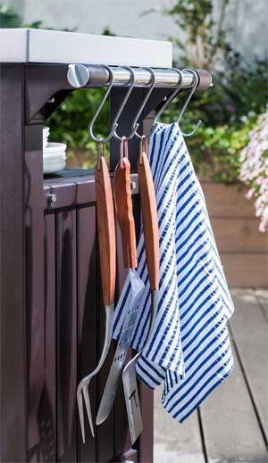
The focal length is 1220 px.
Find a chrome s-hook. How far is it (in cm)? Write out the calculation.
Position in the image: (100, 109)
Endpoints: (96, 142), (110, 68)
Apparent span = sqrt((110 - 96)**2 + (142 - 68)**2) = 75 px
Physical span ~ 9.9 cm
Distance from the camera = focal length * physical span / apparent span = 1220 * 9.9 / 75 = 161.0 cm
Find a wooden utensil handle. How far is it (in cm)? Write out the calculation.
Position in the image: (105, 231)
Endpoints: (102, 156), (109, 304)
Apparent span = sqrt((109 - 102)**2 + (304 - 156)**2) = 148 px
Physical span ~ 19.7 cm
Distance from the camera = focal length * physical span / apparent span = 1220 * 19.7 / 148 = 162.4 cm
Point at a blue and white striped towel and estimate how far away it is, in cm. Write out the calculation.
Position in the image: (180, 286)
Endpoints: (175, 123), (186, 417)
Apparent span = sqrt((186 - 175)**2 + (417 - 123)**2) = 294 px
Physical span ~ 42.3 cm
Distance from the camera = focal length * physical span / apparent span = 1220 * 42.3 / 294 = 175.5 cm
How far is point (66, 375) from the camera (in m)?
1.76
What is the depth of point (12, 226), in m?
1.64
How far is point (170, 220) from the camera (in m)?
1.72
